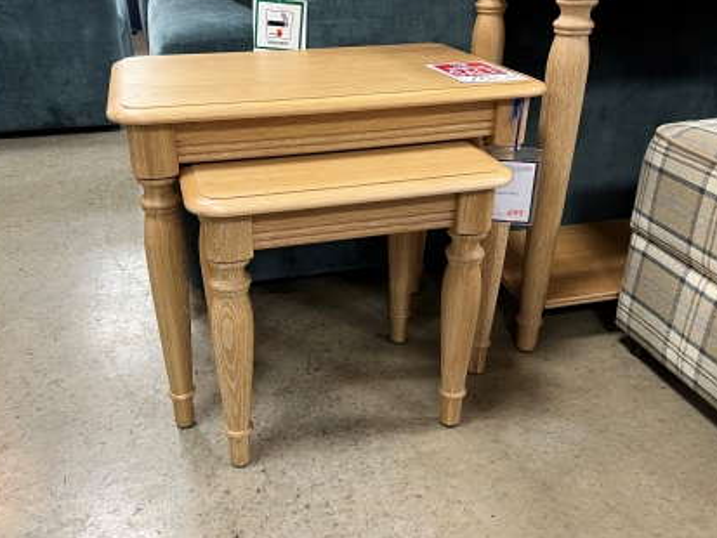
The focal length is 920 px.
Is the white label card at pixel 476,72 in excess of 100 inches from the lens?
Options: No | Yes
No
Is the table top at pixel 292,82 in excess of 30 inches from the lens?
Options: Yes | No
Yes
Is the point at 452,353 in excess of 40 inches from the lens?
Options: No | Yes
Yes
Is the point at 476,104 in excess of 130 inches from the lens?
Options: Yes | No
No
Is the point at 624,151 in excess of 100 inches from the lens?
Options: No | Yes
No
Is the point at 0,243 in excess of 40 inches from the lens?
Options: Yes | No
Yes
